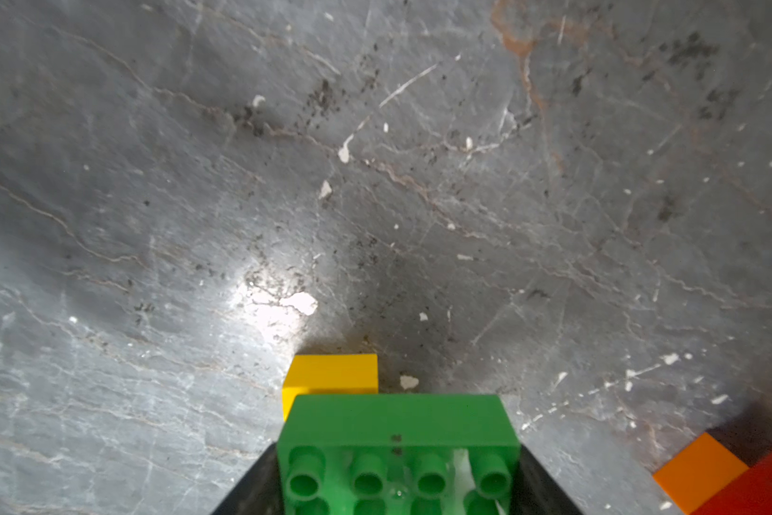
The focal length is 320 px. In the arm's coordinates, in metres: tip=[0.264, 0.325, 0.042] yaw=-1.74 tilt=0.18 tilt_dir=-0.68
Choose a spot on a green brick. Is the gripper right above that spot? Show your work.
Green brick: at (396, 424)
Where the gripper would land: (404, 458)
Offset right in the picture ≈ -0.003 m
Offset up in the picture ≈ 0.009 m
Picture right, in the arm's axes = (cos(yaw), sin(yaw)) = (cos(-1.74), sin(-1.74)) = (-0.168, -0.986)
Picture up, in the arm's axes = (-sin(yaw), cos(yaw)) = (0.986, -0.168)
Move = offset right × picture right + offset up × picture up = -0.003 × (-0.168, -0.986) + 0.009 × (0.986, -0.168) = (0.009, 0.001) m
New position = tip + move = (0.264, 0.325) + (0.009, 0.001) = (0.273, 0.326) m
Length of the move = √(0.009² + 0.001²) = 0.009 m
Lined up (within 0.02 m)? 0.009 < 0.02, so yes
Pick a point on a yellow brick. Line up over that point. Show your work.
Yellow brick: at (332, 373)
Where the gripper would land: (404, 458)
Offset right in the picture ≈ -0.024 m
Offset up in the picture ≈ 0.012 m
Picture right, in the arm's axes = (cos(yaw), sin(yaw)) = (cos(-1.74), sin(-1.74)) = (-0.168, -0.986)
Picture up, in the arm's axes = (-sin(yaw), cos(yaw)) = (0.986, -0.168)
Move = offset right × picture right + offset up × picture up = -0.024 × (-0.168, -0.986) + 0.012 × (0.986, -0.168) = (0.016, 0.022) m
New position = tip + move = (0.264, 0.325) + (0.016, 0.022) = (0.280, 0.347) m
Length of the move = √(0.016² + 0.022²) = 0.027 m
Lined up before the move (within 0.02 m)? 0.027 ≥ 0.02, so no
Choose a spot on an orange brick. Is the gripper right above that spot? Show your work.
Orange brick: at (698, 471)
Where the gripper would land: (404, 458)
Offset right in the picture ≈ 0.137 m
Offset up in the picture ≈ -0.044 m
Picture right, in the arm's axes = (cos(yaw), sin(yaw)) = (cos(-1.74), sin(-1.74)) = (-0.168, -0.986)
Picture up, in the arm's axes = (-sin(yaw), cos(yaw)) = (0.986, -0.168)
Move = offset right × picture right + offset up × picture up = 0.137 × (-0.168, -0.986) + (-0.044) × (0.986, -0.168) = (-0.066, -0.128) m
New position = tip + move = (0.264, 0.325) + (-0.066, -0.128) = (0.198, 0.197) m
Length of the move = √((-0.066)² + (-0.128)²) = 0.144 m
Lined up (within 0.02 m)? 0.144 ≥ 0.02, so no
